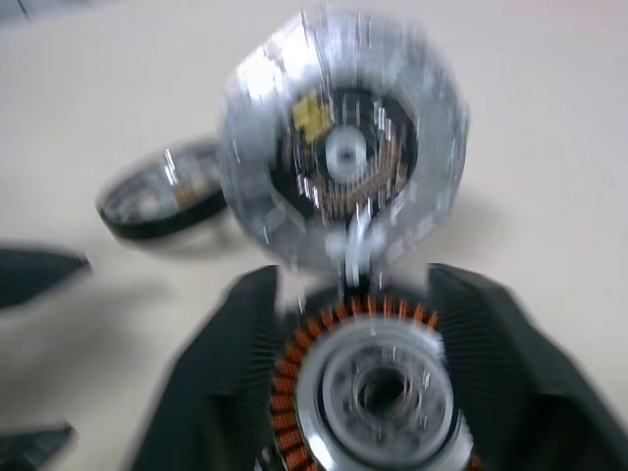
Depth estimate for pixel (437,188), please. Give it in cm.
Approximately 15.0 centimetres.
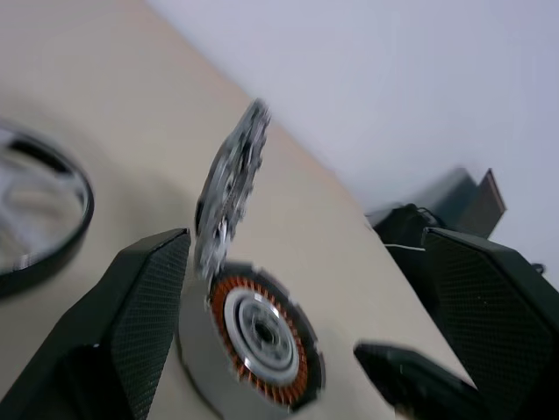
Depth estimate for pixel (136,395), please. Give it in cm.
Approximately 6.4 centimetres.
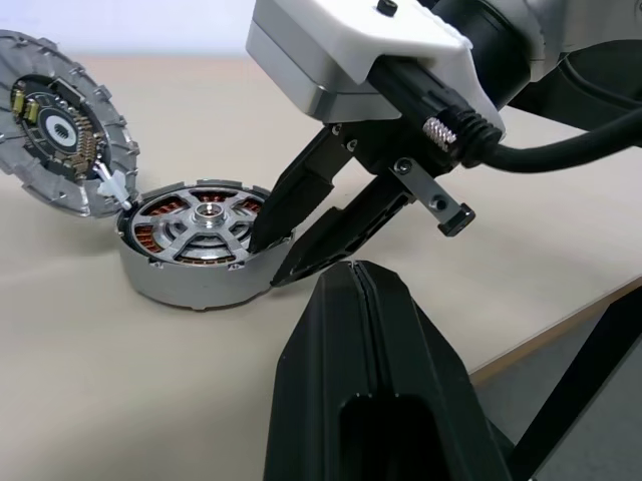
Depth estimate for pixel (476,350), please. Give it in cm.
Approximately 19.5 centimetres.
